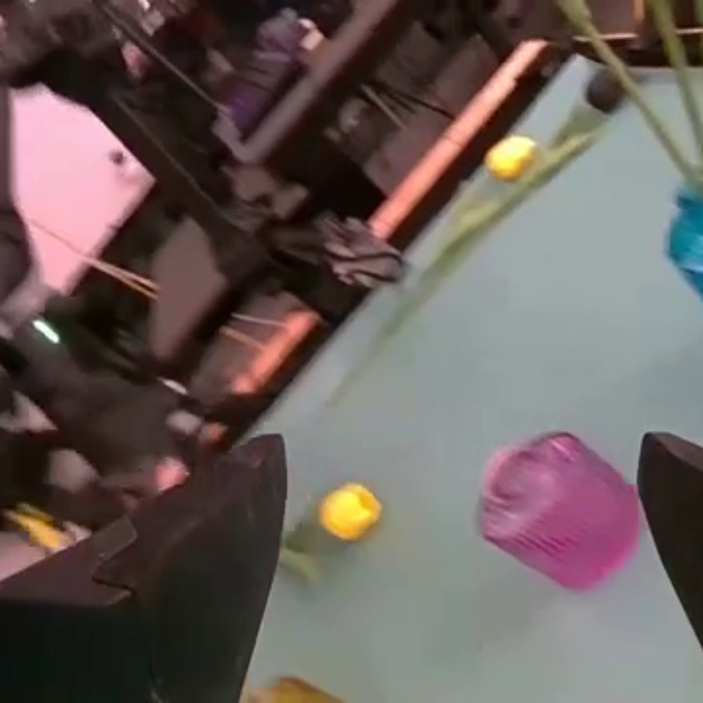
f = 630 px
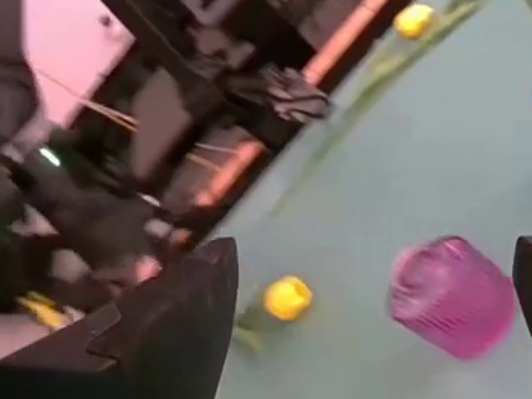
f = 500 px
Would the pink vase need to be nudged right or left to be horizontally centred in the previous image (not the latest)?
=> left
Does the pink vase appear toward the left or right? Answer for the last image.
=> right
